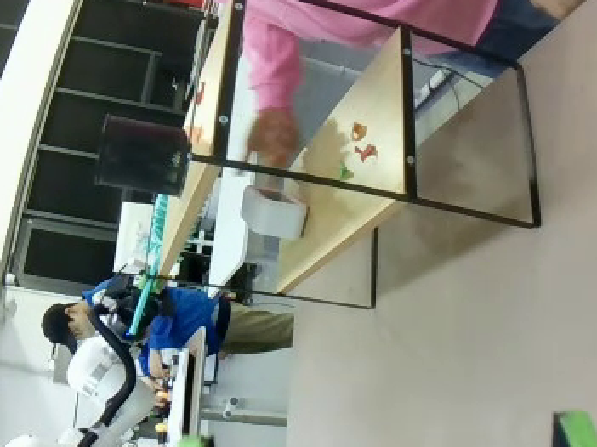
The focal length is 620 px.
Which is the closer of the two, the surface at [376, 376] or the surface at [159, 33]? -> The nearer to the camera, of the surface at [376, 376] and the surface at [159, 33], is the surface at [376, 376].
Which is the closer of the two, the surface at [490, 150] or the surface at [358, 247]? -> The nearer to the camera, of the surface at [490, 150] and the surface at [358, 247], is the surface at [490, 150].
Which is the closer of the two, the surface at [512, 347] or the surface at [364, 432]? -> The nearer to the camera, of the surface at [512, 347] and the surface at [364, 432], is the surface at [512, 347].
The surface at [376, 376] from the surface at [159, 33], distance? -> Between the surface at [376, 376] and the surface at [159, 33], the distance is 5197 mm.
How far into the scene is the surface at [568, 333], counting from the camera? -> Seen from the camera, the surface at [568, 333] lies at a depth of 528 mm.
